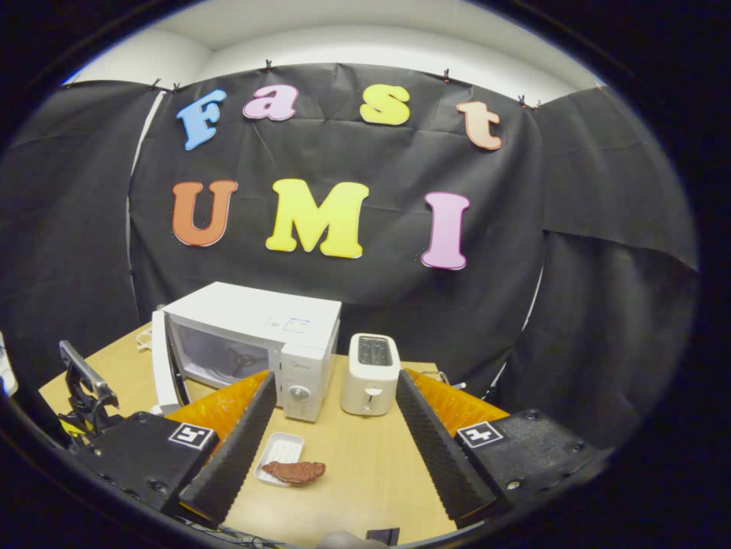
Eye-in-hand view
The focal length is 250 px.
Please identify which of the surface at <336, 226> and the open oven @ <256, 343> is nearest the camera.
the open oven @ <256, 343>

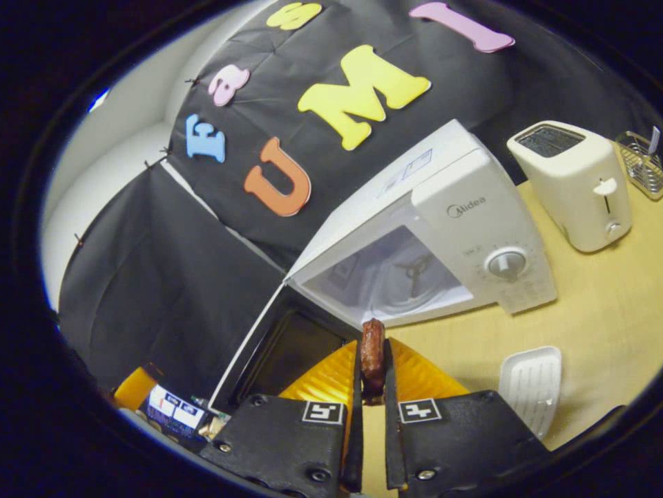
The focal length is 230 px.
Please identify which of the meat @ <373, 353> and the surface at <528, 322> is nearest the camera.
the meat @ <373, 353>

